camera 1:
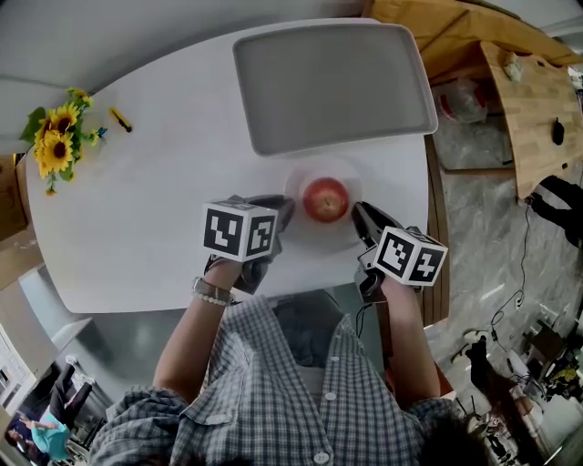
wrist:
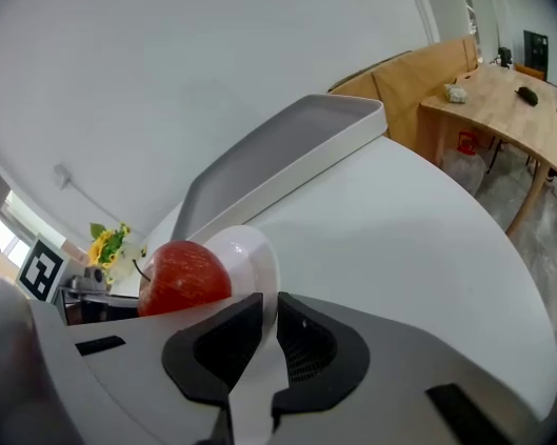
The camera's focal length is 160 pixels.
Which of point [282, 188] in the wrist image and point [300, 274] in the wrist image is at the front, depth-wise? Point [300, 274] in the wrist image
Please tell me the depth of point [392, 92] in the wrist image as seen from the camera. 0.488m
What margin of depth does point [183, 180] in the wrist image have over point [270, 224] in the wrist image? 0.376m
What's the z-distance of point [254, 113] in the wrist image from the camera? 0.491m
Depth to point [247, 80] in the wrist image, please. 0.413m
